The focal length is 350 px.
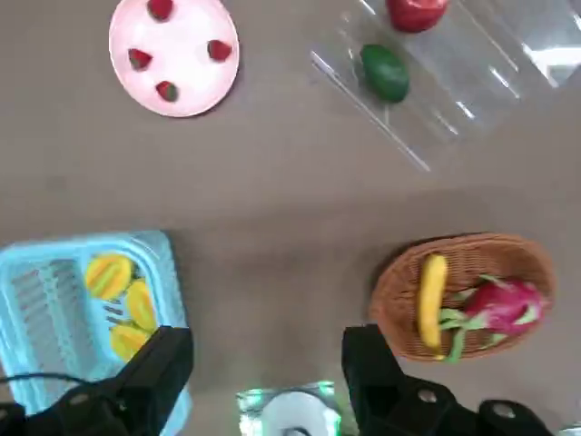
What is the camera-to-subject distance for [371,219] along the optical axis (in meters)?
0.656

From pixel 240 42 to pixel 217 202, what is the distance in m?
0.268

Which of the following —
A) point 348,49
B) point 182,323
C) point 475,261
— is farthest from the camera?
point 475,261

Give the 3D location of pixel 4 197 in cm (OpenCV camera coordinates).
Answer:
(-49.7, -4.2, 60.0)

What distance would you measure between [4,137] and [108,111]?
178mm

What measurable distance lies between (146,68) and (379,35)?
384 mm

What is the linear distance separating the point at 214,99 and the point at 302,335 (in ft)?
1.550

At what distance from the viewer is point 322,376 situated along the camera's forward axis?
0.734m

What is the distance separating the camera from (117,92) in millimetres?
572

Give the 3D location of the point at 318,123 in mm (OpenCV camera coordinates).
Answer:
(43, -169, 607)

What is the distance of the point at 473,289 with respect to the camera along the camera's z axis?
679 mm

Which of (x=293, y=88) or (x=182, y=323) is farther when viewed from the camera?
(x=182, y=323)

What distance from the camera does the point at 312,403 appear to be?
27.79 inches

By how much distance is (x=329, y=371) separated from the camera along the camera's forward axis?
732 mm

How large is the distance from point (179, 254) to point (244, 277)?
0.419 feet

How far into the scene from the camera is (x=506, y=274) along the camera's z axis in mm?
685

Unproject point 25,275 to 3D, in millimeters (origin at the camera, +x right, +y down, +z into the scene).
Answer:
(-391, 79, 509)

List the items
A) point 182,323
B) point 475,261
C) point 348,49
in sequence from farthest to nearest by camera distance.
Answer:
point 475,261, point 182,323, point 348,49

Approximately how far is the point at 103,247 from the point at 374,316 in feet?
1.501

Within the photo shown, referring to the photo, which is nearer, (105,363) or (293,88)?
(293,88)

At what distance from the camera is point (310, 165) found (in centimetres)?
62.4

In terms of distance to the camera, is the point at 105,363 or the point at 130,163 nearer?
the point at 130,163

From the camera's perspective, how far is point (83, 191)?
0.606 metres
